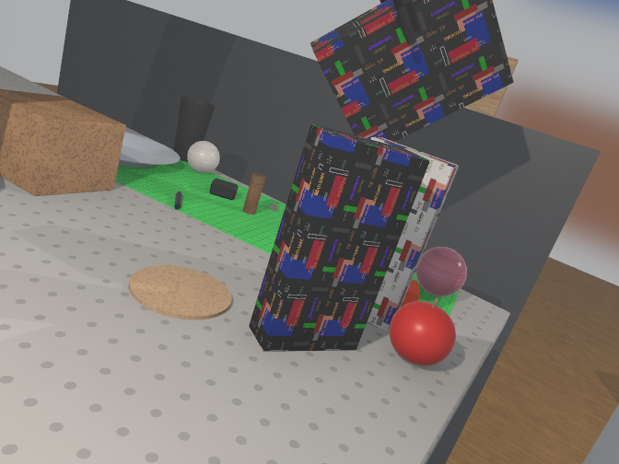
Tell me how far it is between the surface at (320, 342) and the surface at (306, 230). around 0.114 metres
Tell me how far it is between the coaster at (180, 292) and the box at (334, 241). around 0.159 metres
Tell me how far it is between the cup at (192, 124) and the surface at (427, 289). around 0.522 metres
